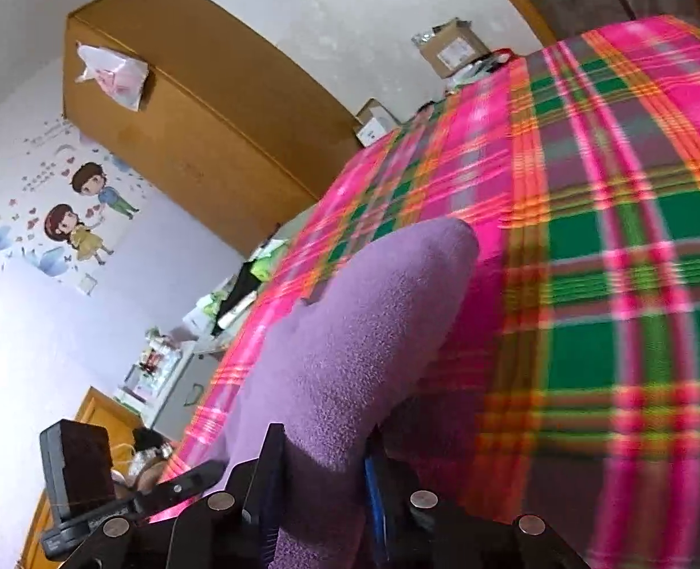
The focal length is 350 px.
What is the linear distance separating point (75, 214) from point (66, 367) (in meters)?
0.81

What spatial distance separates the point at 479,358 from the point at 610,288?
83mm

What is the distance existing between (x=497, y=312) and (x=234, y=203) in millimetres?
1594

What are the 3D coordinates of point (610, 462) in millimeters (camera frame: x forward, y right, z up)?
(96, 104, -63)

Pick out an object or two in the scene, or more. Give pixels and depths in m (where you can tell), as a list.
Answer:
- small cabinet [187, 392]: 1.251 m
- cloth [374, 314]: 0.132 m
- plaid sheet [643, 291]
- wooden wardrobe [191, 119]: 1.207 m

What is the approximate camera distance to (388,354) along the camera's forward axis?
0.12 meters

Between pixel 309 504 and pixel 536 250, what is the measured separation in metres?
0.19

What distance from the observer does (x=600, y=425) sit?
4.31 inches

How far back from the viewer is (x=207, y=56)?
1.16 meters

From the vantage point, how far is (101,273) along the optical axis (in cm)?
150.7

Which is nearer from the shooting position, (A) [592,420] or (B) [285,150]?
(A) [592,420]

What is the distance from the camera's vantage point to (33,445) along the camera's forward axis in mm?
1041

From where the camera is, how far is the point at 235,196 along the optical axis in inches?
60.87

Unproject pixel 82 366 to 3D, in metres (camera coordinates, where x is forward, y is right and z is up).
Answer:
(1.330, -1.309, -0.347)

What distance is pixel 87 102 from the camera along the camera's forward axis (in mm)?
1263

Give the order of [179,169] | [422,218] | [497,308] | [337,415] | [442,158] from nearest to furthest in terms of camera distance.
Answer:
[337,415], [497,308], [422,218], [442,158], [179,169]

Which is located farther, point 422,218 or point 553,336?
point 422,218

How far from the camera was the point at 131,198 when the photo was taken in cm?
166.2
